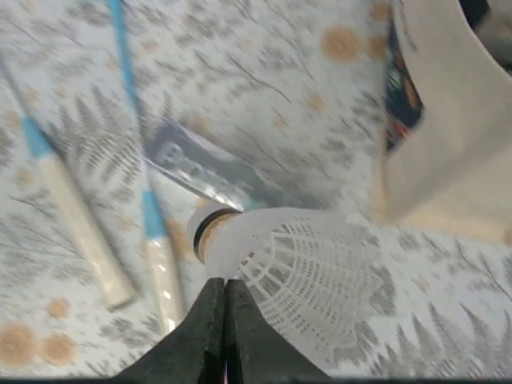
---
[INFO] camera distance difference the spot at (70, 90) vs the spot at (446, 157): 15.3 cm.
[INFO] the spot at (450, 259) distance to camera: 49.1 cm.
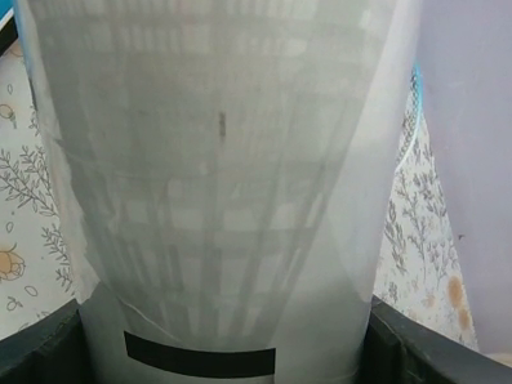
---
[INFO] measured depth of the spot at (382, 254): 55.1 cm.
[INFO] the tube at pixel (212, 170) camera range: 6.8 cm.
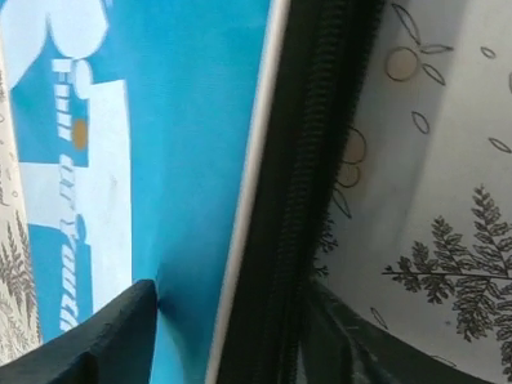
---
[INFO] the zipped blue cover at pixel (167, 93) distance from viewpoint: 13.6 cm.
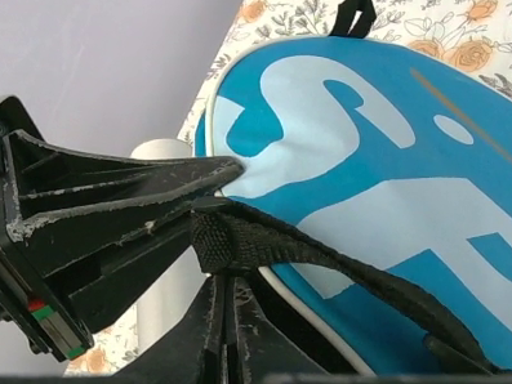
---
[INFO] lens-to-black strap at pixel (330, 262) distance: 13.9 cm.
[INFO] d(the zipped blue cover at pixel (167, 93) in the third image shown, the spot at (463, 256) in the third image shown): 8.5 cm.
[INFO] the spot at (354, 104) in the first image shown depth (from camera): 51.3 cm.
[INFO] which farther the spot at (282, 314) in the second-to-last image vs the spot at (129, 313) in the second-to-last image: The spot at (282, 314) in the second-to-last image.
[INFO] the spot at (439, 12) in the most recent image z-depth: 40.7 cm.
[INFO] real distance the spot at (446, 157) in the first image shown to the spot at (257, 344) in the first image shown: 29.1 cm.
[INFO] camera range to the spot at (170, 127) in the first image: 46.1 cm.
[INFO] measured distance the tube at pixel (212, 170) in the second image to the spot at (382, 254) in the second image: 50.9 cm.
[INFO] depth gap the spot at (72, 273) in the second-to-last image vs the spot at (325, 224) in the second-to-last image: 4.7 cm.
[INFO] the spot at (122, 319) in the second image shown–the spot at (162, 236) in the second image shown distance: 2.1 cm.
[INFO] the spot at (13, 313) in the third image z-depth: 31.6 cm.
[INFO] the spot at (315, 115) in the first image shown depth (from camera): 50.9 cm.
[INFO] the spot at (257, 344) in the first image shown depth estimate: 9.1 cm.
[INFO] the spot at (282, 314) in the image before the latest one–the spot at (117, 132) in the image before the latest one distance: 7.4 cm.
